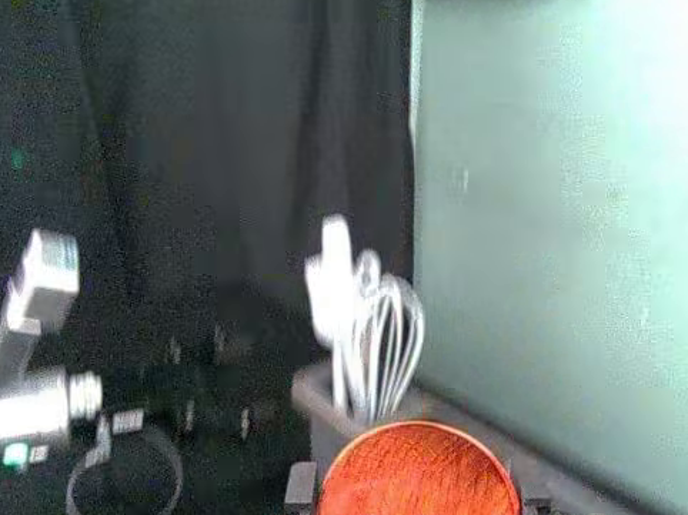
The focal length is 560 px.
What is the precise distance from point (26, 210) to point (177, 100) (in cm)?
25.0

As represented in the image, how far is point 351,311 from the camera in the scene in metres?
0.348

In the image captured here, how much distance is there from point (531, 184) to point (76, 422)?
0.678 metres

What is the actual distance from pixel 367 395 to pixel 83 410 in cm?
21.7

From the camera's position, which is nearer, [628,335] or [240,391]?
[240,391]

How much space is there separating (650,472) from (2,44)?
3.392 feet

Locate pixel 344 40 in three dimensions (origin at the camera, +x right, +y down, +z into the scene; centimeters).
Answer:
(0.2, -34.7, 90.9)

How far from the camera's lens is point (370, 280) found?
0.367m

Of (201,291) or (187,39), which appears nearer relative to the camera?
(187,39)

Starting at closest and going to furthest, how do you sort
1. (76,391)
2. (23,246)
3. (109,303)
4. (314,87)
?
(76,391) → (23,246) → (109,303) → (314,87)

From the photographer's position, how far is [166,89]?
809 millimetres

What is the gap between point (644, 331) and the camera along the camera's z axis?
0.758m

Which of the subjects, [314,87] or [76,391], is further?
[314,87]

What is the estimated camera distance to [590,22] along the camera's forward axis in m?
0.722

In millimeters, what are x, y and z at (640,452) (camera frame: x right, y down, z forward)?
(442, 292, 801)

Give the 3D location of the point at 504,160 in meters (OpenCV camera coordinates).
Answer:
(0.250, -0.151, 0.865)

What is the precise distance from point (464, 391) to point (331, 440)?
72.4 centimetres

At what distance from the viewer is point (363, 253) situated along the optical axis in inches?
40.77

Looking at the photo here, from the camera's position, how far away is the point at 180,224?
88.9cm

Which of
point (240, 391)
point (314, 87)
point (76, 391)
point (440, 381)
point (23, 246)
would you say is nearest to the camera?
point (76, 391)

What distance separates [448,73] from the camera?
35.68 inches

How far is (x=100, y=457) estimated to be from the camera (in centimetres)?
42.1

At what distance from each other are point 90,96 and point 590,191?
2.251 feet
